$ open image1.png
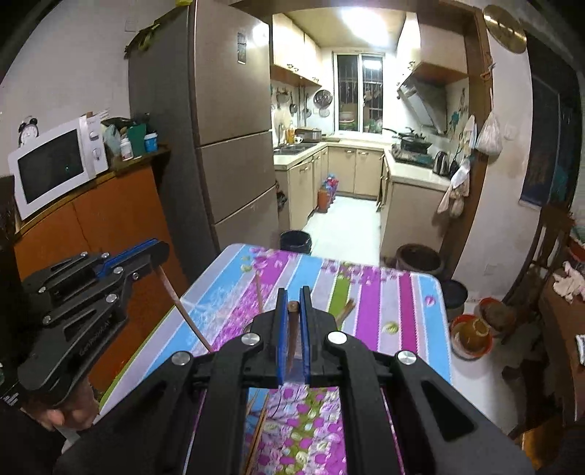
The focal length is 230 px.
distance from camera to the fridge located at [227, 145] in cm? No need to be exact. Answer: 90
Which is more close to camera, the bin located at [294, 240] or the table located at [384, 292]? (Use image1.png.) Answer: table
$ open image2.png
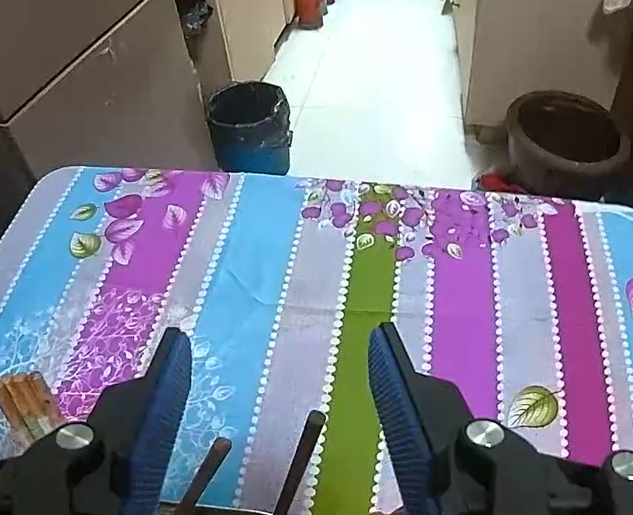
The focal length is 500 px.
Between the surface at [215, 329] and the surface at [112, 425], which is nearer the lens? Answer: surface at [112, 425]
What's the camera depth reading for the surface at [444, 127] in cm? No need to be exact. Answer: 177
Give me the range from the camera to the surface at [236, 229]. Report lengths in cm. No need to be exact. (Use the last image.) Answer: 52
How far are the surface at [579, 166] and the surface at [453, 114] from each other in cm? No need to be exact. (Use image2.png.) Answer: 74
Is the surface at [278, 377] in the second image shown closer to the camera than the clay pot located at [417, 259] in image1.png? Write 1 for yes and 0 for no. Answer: 1
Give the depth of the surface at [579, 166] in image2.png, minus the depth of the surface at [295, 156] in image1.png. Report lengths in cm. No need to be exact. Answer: -86
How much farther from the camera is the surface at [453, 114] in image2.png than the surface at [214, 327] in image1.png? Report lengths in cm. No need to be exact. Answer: 129
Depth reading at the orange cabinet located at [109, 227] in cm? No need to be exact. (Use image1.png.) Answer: 67
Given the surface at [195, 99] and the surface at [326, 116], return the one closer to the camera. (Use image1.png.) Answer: surface at [195, 99]
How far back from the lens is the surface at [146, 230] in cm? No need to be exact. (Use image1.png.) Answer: 86
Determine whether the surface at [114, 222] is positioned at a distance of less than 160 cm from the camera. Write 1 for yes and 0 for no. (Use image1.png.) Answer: 1
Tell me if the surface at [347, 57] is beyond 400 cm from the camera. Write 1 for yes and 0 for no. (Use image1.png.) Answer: 0
